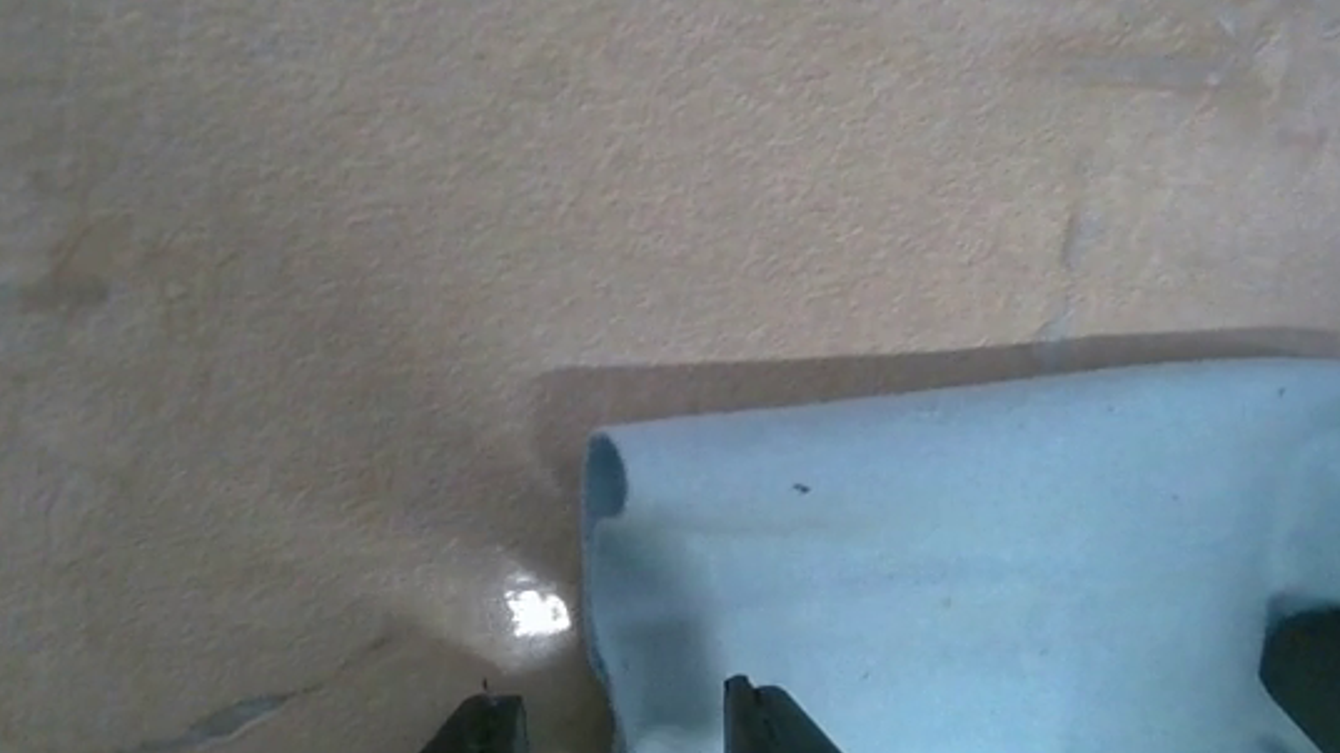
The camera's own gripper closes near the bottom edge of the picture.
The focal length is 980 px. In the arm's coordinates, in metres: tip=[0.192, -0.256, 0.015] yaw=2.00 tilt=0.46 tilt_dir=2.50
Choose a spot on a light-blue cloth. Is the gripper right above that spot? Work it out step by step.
Light-blue cloth: at (1014, 589)
Spot straight below the gripper: (605, 716)
Error right in the picture ≈ 0.053 m
Error up in the picture ≈ 0.004 m
Picture right, in the arm's axes = (cos(yaw), sin(yaw)) = (cos(2.00), sin(2.00)) = (-0.416, 0.909)
Picture up, in the arm's axes = (-sin(yaw), cos(yaw)) = (-0.909, -0.416)
Move = error right × picture right + error up × picture up = 0.053 × (-0.416, 0.909) + 0.004 × (-0.909, -0.416) = (-0.026, 0.047) m
New position = tip + move = (0.192, -0.256) + (-0.026, 0.047) = (0.166, -0.209) m
Length of the move = √((-0.026)² + 0.047²) = 0.054 m
Lined up (within 0.02 m)? 0.054 ≥ 0.02, so no
